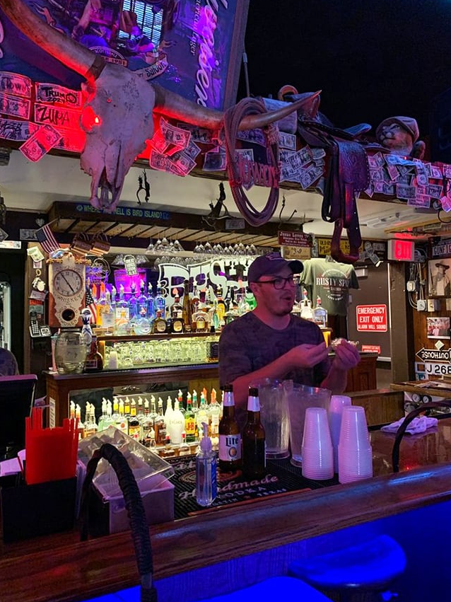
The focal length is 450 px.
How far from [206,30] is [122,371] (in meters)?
2.81

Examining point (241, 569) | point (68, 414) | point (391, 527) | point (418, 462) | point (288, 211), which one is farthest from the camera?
point (288, 211)

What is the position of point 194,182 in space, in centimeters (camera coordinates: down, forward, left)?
(-106, 399, 28)

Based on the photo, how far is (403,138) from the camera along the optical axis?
12.0 ft

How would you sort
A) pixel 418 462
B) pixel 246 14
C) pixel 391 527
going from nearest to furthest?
pixel 391 527, pixel 418 462, pixel 246 14

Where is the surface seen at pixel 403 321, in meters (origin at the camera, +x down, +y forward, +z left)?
(0.35, 7.65, -3.03)

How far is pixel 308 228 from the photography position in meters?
6.30

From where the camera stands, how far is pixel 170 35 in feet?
9.03

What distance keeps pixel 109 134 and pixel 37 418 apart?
4.90ft

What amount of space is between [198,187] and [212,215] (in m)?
0.30

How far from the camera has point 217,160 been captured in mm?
2741

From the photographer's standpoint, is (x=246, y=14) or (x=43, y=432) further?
(x=246, y=14)

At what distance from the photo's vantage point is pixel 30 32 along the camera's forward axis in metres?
2.07

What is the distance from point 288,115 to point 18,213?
3.26m

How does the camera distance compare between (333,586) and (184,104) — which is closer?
(333,586)

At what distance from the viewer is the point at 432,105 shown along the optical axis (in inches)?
179

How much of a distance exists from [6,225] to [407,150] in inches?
156

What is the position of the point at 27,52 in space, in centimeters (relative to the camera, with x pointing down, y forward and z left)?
(-130, 234, 104)

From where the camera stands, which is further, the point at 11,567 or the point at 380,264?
the point at 380,264

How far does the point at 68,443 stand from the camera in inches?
47.8

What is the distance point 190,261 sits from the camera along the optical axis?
5.12 meters

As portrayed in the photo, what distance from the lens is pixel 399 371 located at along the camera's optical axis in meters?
7.63

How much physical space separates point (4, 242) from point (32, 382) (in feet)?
12.0
